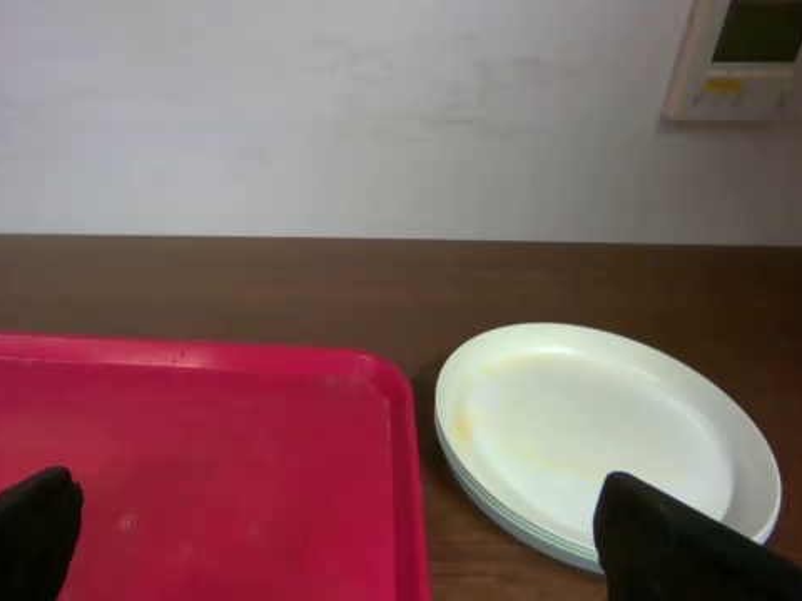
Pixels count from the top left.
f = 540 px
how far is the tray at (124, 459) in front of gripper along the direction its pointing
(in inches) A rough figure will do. Approximately 7 inches.
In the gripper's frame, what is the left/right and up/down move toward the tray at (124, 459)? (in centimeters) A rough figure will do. Shift 13 centimeters left and 15 centimeters down.
